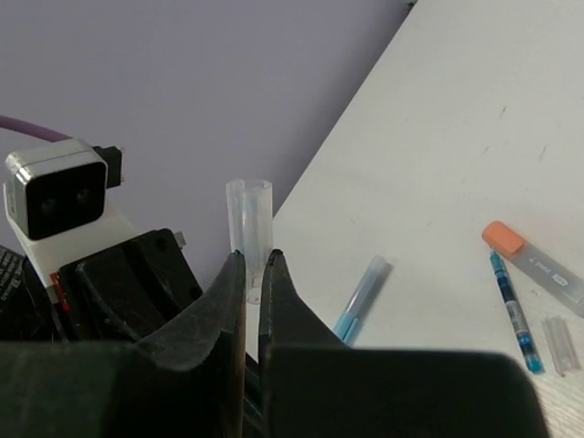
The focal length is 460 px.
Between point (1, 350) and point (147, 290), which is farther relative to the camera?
point (147, 290)

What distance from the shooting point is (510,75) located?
548 millimetres

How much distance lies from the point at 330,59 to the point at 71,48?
1.390 ft

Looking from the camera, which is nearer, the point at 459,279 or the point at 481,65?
the point at 459,279

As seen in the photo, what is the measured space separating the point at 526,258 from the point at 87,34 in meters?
0.592

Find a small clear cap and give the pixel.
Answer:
(559, 345)

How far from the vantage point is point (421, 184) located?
1.822 ft

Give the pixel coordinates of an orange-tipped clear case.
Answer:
(544, 269)

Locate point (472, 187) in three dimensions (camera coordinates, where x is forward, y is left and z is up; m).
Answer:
(0.499, -0.195, 0.035)

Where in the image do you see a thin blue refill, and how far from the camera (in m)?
[512, 308], 0.391 m

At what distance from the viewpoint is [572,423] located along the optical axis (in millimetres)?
327

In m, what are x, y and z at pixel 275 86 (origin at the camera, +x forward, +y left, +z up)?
(0.754, 0.029, 0.222)

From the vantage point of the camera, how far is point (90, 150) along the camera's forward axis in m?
0.224

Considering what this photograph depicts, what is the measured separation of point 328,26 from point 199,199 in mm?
376

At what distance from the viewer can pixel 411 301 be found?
1.555 ft

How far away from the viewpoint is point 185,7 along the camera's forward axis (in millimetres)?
656

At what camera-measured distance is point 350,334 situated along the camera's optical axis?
0.498 meters

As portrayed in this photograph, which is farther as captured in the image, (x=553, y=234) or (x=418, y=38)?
(x=418, y=38)

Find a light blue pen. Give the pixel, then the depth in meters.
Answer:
(360, 299), 0.507 meters

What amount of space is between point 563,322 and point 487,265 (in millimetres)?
88

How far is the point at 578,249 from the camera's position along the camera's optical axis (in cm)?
38.6
